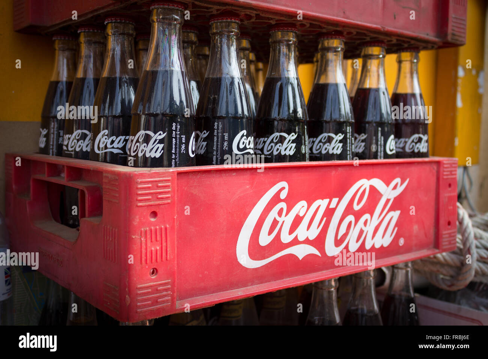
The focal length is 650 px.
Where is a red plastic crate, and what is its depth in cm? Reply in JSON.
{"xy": [224, 225], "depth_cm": 68.9}
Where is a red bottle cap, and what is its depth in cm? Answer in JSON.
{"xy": [119, 20], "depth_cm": 74.5}
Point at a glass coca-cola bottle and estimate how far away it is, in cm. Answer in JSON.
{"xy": [84, 113], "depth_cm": 79.9}
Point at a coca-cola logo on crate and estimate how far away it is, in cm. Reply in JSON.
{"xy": [320, 217], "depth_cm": 76.6}
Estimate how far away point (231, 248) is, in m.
0.70
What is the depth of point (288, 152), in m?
0.77
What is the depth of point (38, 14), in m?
0.83
